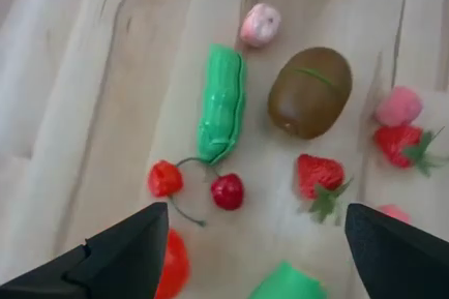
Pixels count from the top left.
[request] What's the sideways direction that gets the gripper in line with the green pod?
[reply] left
[request] Horizontally in the image, is the green pod on the left or the right of the brown kiwi?
[reply] left
[request] Considering only vertical motion in the image, which direction moves the gripper toward the brown kiwi?
[reply] up
